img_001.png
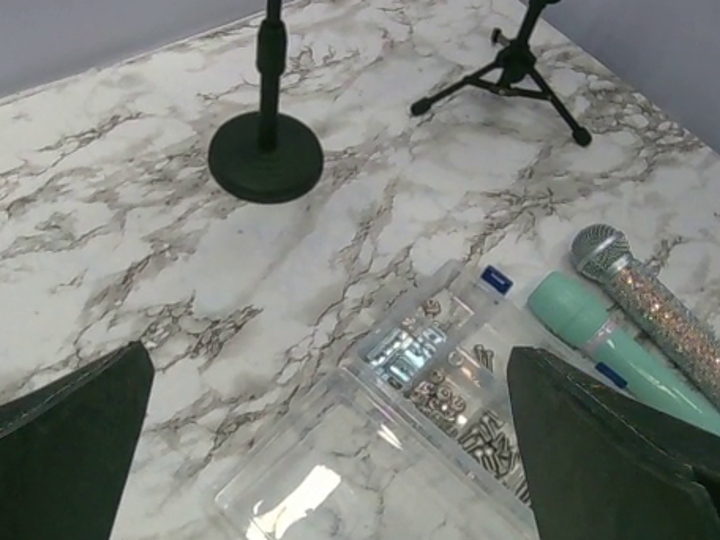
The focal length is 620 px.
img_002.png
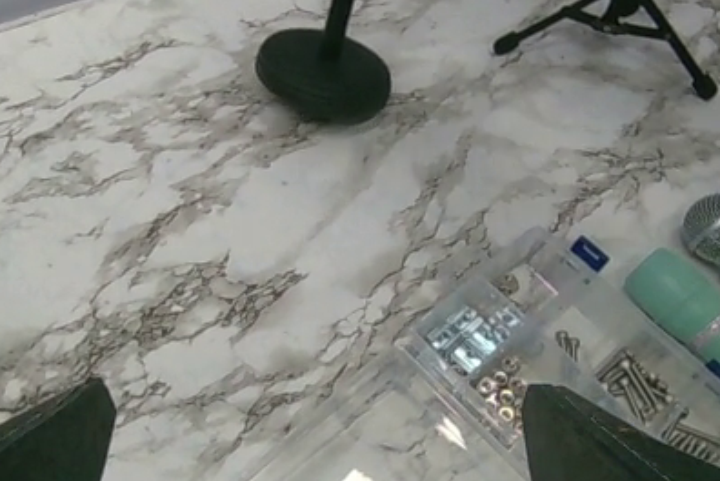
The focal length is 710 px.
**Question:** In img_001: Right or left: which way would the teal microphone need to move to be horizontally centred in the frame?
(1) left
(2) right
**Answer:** (1)

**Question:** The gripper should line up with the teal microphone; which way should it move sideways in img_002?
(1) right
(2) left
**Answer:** (1)

